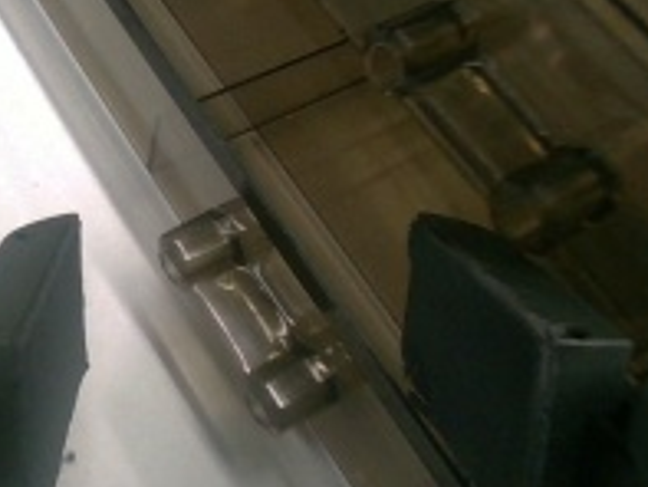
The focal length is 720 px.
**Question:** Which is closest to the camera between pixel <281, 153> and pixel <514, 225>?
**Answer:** pixel <514, 225>

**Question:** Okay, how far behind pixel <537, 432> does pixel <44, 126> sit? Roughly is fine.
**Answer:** ~61 mm

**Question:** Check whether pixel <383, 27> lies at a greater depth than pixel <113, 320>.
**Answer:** nope

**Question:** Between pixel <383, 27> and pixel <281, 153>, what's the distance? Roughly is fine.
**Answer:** ~52 mm

